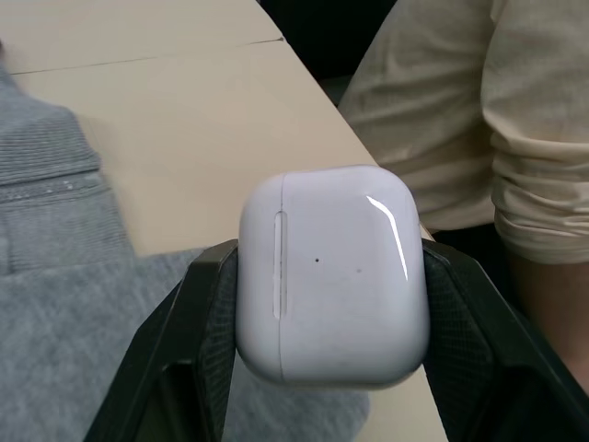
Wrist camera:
Give me the range from the camera to the point at (82, 317). Report lengths in m. -> About 0.135 meters
depth of the point at (382, 318)
Report lengths in m. -> About 0.073 meters
dist the point at (322, 236) to the white earbud case near (331, 267) in m? If it isn't there, say 'N/A'. -> About 0.008 meters
